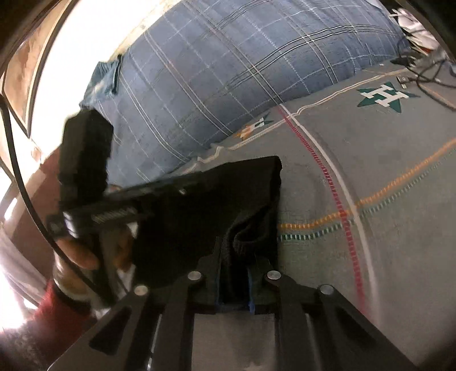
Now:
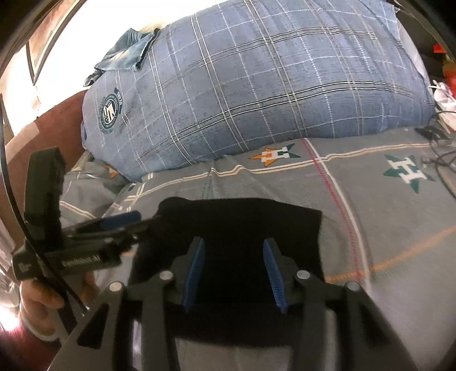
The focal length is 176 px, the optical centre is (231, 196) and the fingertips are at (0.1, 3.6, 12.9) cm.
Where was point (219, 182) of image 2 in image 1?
[204, 167]
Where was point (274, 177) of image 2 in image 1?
[250, 146]
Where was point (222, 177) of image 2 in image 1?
[207, 163]
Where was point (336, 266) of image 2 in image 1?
[313, 209]
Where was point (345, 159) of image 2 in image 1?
[316, 107]
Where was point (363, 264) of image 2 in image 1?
[347, 201]
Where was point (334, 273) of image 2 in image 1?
[311, 217]
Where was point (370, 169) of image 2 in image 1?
[342, 107]
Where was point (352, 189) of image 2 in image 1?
[324, 130]
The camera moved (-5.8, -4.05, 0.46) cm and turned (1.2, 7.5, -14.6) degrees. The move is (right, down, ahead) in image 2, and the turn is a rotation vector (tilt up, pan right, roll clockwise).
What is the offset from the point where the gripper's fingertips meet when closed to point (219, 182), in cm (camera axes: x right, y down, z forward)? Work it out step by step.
Same point in image 1: (204, 167)
Lens distortion: small
With the camera's turn undone = (204, 167) rotated by (-1.2, -7.5, 14.6) degrees = (188, 161)
Parallax in x = 188 - 219 = -31 px
Pixels from centre = 188 - 231 = -43 px
Depth = (focal length * move right - pixels from centre * move ahead) / parallax = (176 * (-5.8) - (-43) * 0.46) / (-31) = (-1020.8 - (-19.78)) / (-31) = -1001.02 / (-31) = 32.3 cm
Right of the camera = (x - centre x) * depth / focal length = (219 - 231) * 32.3 / 176 = -2.2 cm
Down from the camera = (y - centre y) * depth / focal length = (182 - 196) * 32.3 / 176 = -2.6 cm
Offset = (right, down, depth) - fingertips = (-2.2, -2.6, 32.3) - (0.1, 3.6, 12.9) = (-2.3, -6.2, 19.4) cm
Between the fingers? no
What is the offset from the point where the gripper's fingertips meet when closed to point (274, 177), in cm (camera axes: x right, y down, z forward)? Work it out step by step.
Same point in image 1: (250, 146)
Lens distortion: small
With the camera's turn undone = (250, 146) rotated by (-1.2, -7.5, 14.6) degrees = (238, 154)
Parallax in x = 238 - 274 = -36 px
Pixels from centre = 238 - 231 = 7 px
Depth = (focal length * move right - pixels from centre * move ahead) / parallax = (176 * (-5.8) - 7 * 0.46) / (-36) = (-1020.8 - 3.22) / (-36) = -1024.02 / (-36) = 28.4 cm
Right of the camera ~ 7.1 cm
Down from the camera ~ -3.1 cm
Offset = (right, down, depth) - fingertips = (7.1, -3.1, 28.4) - (0.1, 3.6, 12.9) = (7.0, -6.7, 15.5) cm
Between the fingers? no
